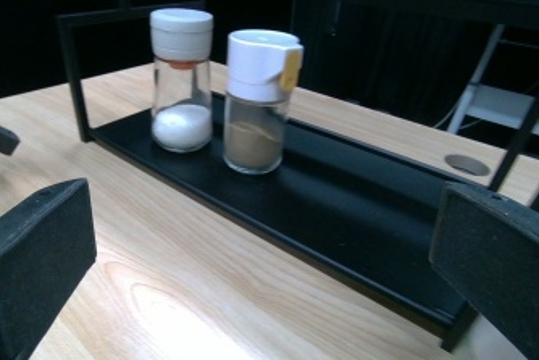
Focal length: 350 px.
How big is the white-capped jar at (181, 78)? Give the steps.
True size: about 13.9 cm
Endpoints: (181, 8), (181, 152)
Size in the image = 152 - 8 = 144 px
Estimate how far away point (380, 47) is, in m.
1.901
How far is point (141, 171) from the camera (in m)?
0.362
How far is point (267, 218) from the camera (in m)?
0.295
